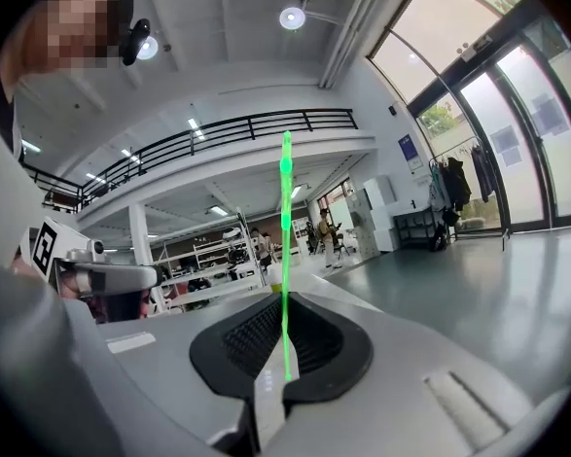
Please identify which of the point at (241,158) and the point at (302,185) is nearest the camera.
Answer:
The point at (241,158).
Please identify which of the point at (225,241) and the point at (315,206) is nearest the camera.
Answer:
The point at (225,241).
Please identify which of the point at (379,265) and the point at (409,293) is nearest the camera.
Answer:
The point at (409,293).
What's the spatial distance between the point at (225,241) and the point at (409,293), in centimetres? Don't use digits.
Answer:
Two hundred eighty-two centimetres.
the depth at the point at (153,186), in centimetres? Don't use digits.
Answer:
Two hundred fifteen centimetres.
